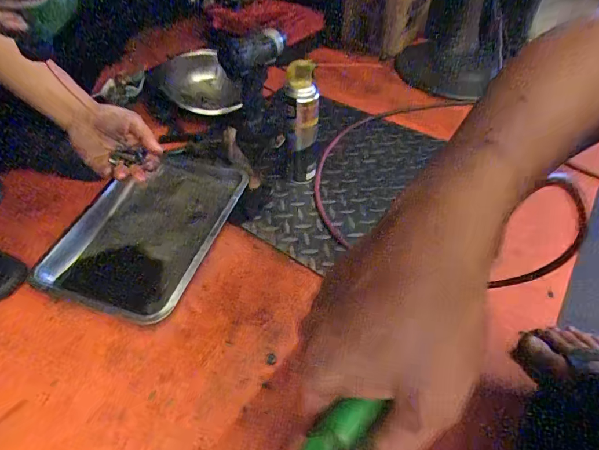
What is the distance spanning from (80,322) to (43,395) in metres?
0.106

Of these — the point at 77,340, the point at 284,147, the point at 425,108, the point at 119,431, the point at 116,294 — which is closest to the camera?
the point at 119,431

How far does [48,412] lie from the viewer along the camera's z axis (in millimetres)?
502

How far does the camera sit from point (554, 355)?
1.710 feet

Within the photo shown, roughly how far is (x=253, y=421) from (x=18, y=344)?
38.1 cm

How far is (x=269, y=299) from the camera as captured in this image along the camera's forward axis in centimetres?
61.5

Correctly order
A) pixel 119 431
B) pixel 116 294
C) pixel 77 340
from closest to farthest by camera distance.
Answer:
pixel 119 431, pixel 77 340, pixel 116 294

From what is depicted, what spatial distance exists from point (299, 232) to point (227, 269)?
14.9cm

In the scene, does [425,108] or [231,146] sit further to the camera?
[425,108]

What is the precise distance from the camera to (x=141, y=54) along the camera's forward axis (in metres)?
1.078

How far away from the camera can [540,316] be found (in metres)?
0.646

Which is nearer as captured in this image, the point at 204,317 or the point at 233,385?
the point at 233,385

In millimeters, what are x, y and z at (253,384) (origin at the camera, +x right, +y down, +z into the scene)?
(-63, 220, 516)

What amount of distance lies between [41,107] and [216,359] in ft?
1.476

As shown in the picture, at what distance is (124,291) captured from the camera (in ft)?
2.054

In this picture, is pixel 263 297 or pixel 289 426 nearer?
pixel 289 426

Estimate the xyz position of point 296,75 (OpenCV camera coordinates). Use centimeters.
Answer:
(-0.4, -25.1, 63.1)

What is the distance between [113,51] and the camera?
1.082m

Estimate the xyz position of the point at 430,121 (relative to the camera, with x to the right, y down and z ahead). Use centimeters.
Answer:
(35.5, -28.0, 101.4)

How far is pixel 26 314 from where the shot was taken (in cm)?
58.6

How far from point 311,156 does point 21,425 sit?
63.0 cm

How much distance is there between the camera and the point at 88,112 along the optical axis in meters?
0.552

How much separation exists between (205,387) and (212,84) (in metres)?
0.868
